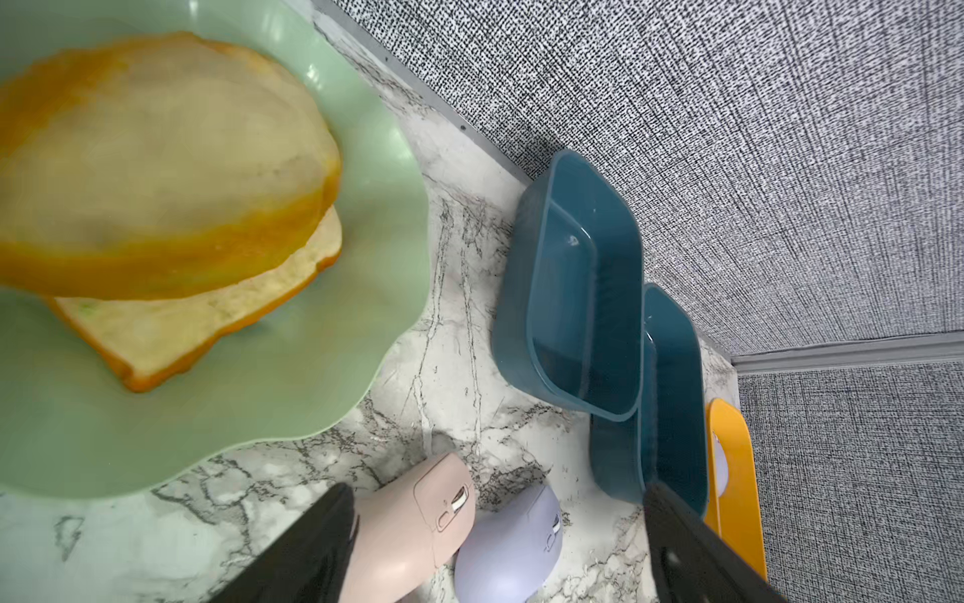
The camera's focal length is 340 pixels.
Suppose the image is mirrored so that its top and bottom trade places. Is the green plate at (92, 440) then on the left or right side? left
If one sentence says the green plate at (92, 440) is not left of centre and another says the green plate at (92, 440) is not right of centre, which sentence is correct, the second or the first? the second
